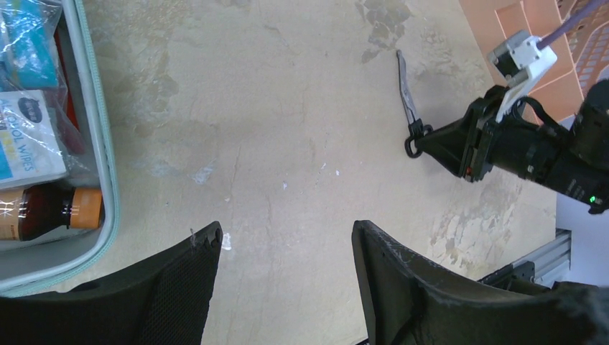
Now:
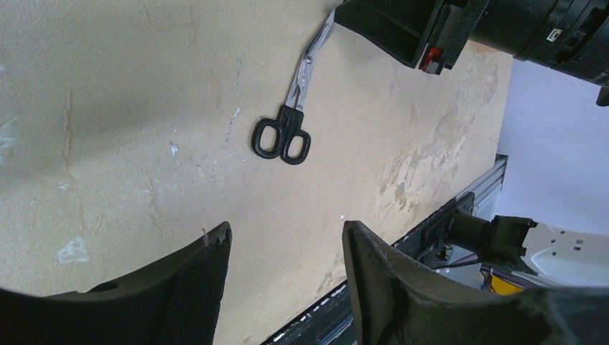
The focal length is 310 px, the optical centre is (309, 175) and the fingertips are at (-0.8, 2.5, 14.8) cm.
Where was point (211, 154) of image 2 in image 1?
[306, 191]
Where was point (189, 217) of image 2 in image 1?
[288, 233]
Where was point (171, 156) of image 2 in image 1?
[282, 190]
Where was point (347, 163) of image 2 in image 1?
[401, 213]
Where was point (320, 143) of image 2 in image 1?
[379, 194]
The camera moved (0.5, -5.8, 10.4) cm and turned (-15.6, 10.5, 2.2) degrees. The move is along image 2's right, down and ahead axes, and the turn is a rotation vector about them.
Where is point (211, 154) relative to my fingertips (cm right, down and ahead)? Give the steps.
Same point in image 1: (306, 191)
Lens distortion: small
With the camera's turn undone = (306, 191) rotated by (15.6, -10.5, -2.2) degrees = (246, 106)
Disparity in y = 106 − 154 = -48 px
Pixels from centre = 106 − 175 = -69 px
Depth = (focal length × move down − pixels from centre × move ahead) ÷ disparity = (310 × (-5.8) − (-69) × 10.4) ÷ (-48) = (-1798 − (-717.6)) ÷ (-48) = -1080.4 ÷ (-48) = 22.5 cm
Right of the camera = (x − centre x) × depth ÷ focal length = (211 − 309) × 22.5 ÷ 310 = -7.1 cm
Down from the camera = (y − centre y) × depth ÷ focal length = (154 − 175) × 22.5 ÷ 310 = -1.5 cm
From the fingertips = (right, down, depth) − fingertips = (-7.1, -1.5, 22.5) − (-0.8, 2.5, 14.8) = (-6.3, -4.0, 7.7) cm
Between the fingers? no
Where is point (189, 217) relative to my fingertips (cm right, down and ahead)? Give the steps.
Same point in image 1: (288, 233)
Lens distortion: small
With the camera's turn undone = (288, 233) rotated by (15.6, -10.5, -2.2) degrees = (231, 150)
Disparity in y = 150 − 217 = -67 px
Pixels from centre = 150 − 175 = -25 px
Depth = (focal length × move down − pixels from centre × move ahead) ÷ disparity = (310 × (-5.8) − (-25) × 10.4) ÷ (-67) = (-1798 − (-260)) ÷ (-67) = -1538 ÷ (-67) = 23.0 cm
Right of the camera = (x − centre x) × depth ÷ focal length = (189 − 309) × 23.0 ÷ 310 = -8.9 cm
Down from the camera = (y − centre y) × depth ÷ focal length = (217 − 175) × 23.0 ÷ 310 = 3.1 cm
From the fingertips = (right, down, depth) − fingertips = (-8.9, 3.1, 23.0) − (-0.8, 2.5, 14.8) = (-8.1, 0.6, 8.2) cm
Between the fingers? no
